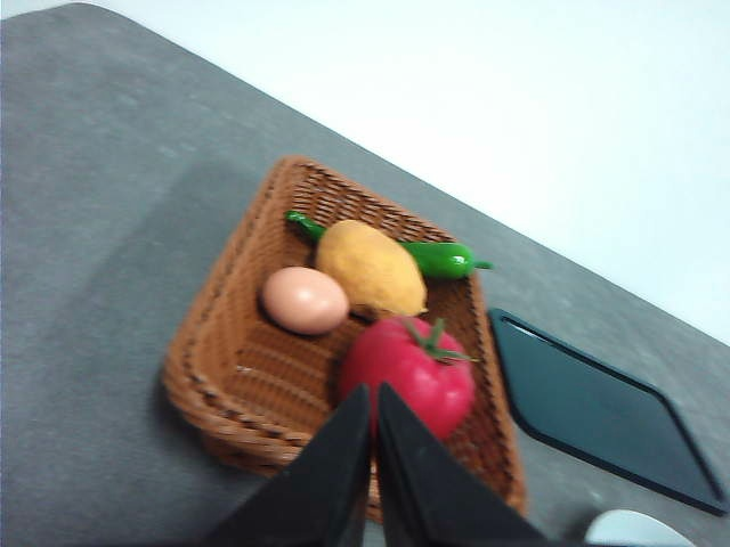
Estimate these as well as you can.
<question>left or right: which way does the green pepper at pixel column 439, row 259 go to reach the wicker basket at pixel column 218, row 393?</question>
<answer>left</answer>
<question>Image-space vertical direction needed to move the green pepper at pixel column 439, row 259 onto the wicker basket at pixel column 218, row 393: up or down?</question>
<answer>down</answer>
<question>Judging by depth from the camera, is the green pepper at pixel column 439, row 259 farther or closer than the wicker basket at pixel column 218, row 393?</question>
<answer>farther</answer>
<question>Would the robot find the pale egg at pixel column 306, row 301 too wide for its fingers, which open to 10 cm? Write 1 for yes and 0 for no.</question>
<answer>0</answer>
